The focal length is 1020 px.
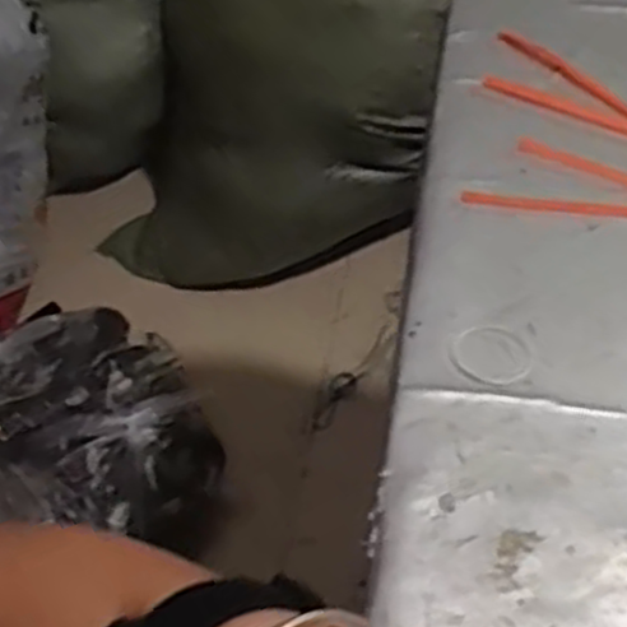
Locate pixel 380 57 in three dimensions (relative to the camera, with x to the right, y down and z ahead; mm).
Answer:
(80, -309, 1249)

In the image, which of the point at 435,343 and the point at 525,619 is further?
the point at 435,343

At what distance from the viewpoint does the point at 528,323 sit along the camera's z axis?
560 mm

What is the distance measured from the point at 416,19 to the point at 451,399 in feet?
2.702

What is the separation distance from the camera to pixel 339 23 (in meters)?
1.211

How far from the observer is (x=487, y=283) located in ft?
1.861

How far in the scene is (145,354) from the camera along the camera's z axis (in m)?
1.342

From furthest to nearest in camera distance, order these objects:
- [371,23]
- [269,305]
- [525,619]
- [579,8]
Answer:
[269,305]
[371,23]
[579,8]
[525,619]

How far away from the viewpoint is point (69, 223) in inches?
62.24

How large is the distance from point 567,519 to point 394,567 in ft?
0.275

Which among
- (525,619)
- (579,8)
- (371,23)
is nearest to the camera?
(525,619)

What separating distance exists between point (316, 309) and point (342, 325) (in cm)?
4.8

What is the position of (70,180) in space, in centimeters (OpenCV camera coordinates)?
(-38.6, -21.2, 160.2)

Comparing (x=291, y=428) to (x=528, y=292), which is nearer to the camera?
(x=528, y=292)

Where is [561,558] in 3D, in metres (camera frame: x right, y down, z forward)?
(0.110, 0.110, 0.467)

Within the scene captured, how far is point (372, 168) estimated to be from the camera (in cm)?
134.4

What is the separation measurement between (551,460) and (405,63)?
84.9cm

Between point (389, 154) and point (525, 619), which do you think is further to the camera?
point (389, 154)

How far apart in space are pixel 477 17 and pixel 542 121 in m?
0.121

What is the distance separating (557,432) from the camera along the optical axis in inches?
20.15

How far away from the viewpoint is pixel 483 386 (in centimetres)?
52.9

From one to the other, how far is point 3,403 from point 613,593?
891mm

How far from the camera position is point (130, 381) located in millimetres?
1287
